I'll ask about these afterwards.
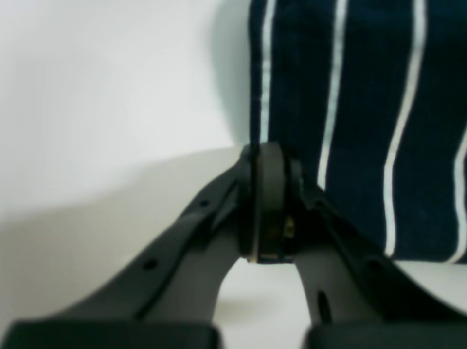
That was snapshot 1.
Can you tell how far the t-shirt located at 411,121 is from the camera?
5.1 in
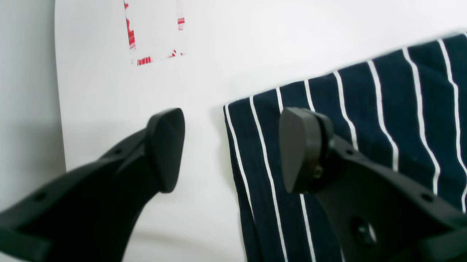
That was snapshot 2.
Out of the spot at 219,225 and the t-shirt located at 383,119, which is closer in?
The t-shirt located at 383,119
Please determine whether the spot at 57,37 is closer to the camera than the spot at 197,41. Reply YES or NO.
NO
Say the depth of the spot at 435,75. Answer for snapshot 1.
4.8 in
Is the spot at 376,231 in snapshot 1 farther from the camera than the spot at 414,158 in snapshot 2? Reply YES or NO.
NO
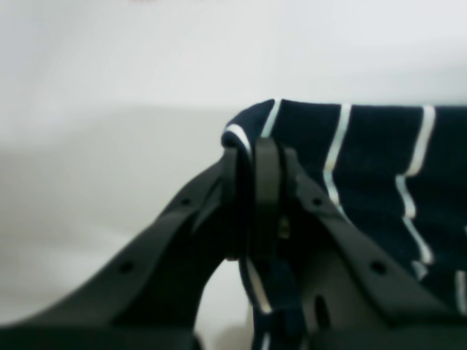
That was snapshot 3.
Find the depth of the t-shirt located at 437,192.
5.6 in
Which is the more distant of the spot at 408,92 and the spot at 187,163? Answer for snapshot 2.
The spot at 187,163
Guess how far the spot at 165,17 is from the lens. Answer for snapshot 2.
9.4 in
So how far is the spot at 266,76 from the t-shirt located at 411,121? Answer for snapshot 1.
3.2 in
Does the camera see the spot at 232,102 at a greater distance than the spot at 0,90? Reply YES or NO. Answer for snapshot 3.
NO
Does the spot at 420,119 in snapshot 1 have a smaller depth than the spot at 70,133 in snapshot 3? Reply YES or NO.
YES
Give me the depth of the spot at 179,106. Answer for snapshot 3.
7.5 in
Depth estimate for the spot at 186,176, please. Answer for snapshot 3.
7.4 in
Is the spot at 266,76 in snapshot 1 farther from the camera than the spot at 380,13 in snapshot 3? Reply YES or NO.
NO
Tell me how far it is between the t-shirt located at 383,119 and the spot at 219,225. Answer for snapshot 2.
7.4 in
